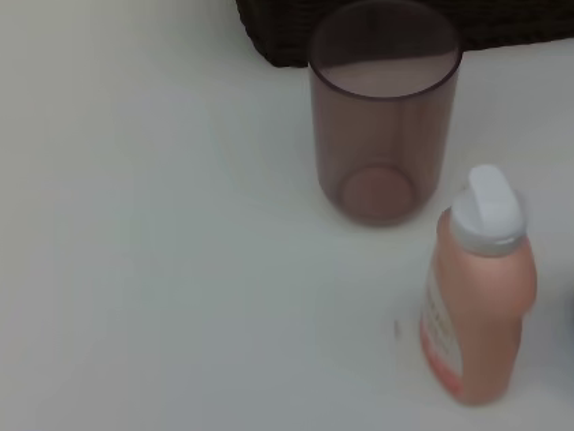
The camera is separated from the table located at (59, 270) by 0.437 m.
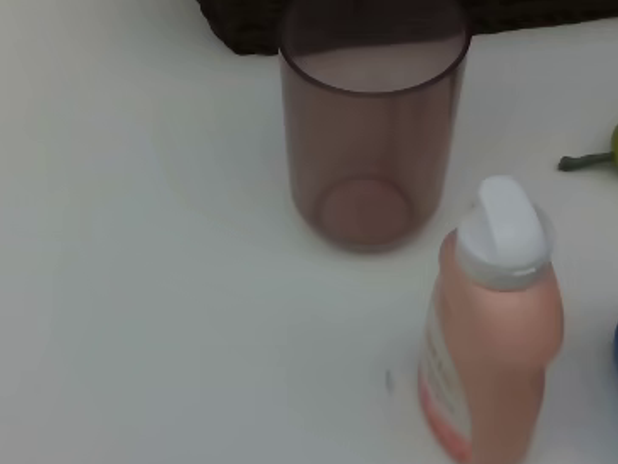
The camera is separated from the surface at (530, 187) by 0.380 m.
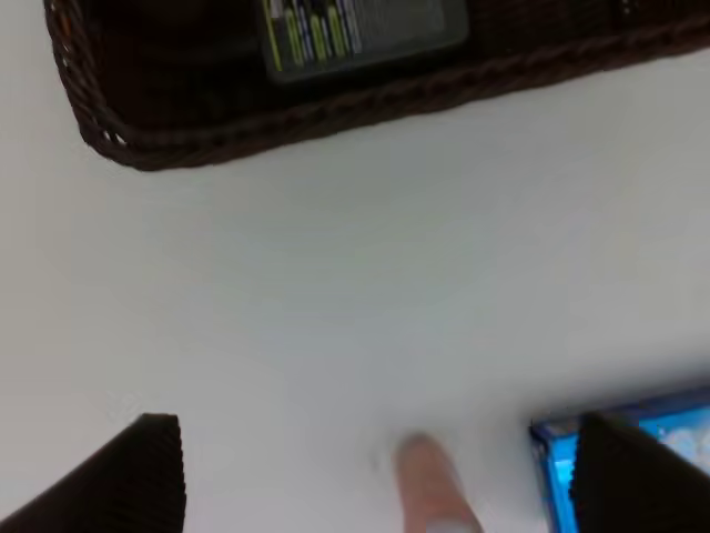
The camera is separated from the surface at (605, 373) by 0.389 m.
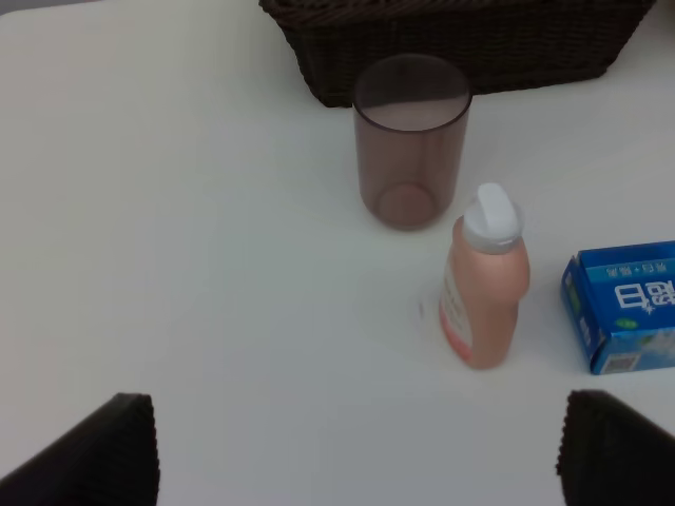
The camera is separated from the cup located at (412, 137) by 0.363 m.
